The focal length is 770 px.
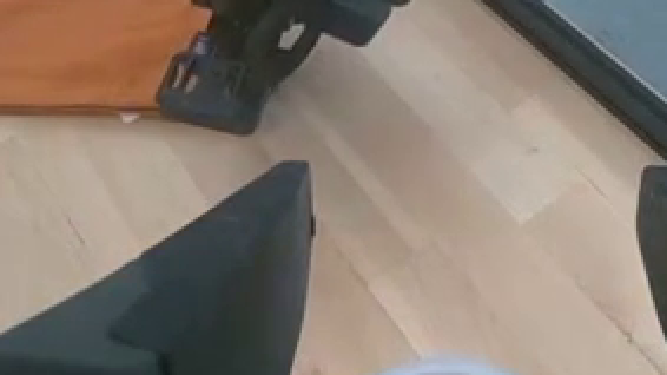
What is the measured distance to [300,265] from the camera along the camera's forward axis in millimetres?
100

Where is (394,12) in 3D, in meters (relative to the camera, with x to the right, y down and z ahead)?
(0.045, -0.128, 0.545)

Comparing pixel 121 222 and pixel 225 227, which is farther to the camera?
pixel 121 222

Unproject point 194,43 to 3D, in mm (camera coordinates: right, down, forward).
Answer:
(-89, -94, 496)

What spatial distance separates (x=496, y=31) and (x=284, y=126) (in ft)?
0.537

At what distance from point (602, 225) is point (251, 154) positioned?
8.70 inches

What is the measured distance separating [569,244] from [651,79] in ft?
4.124

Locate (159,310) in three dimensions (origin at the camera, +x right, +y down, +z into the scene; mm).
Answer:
(-15, 10, 68)

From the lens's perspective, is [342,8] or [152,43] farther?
[152,43]

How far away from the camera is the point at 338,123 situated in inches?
19.68

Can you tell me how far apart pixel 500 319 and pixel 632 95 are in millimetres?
170

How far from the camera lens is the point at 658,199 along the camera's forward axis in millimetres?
95

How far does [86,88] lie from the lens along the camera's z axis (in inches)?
20.90

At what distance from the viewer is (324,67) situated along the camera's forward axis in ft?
1.725

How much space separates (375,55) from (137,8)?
184 mm

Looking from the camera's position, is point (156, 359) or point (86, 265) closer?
point (156, 359)

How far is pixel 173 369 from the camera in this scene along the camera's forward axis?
0.214ft

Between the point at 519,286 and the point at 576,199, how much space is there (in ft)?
0.221

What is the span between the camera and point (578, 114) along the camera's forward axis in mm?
479

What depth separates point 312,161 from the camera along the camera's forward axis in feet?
1.596

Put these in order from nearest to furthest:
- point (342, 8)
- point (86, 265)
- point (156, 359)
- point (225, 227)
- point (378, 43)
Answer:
point (156, 359), point (225, 227), point (342, 8), point (86, 265), point (378, 43)

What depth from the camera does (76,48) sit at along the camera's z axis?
21.76 inches

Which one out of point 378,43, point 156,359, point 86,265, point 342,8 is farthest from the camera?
point 378,43
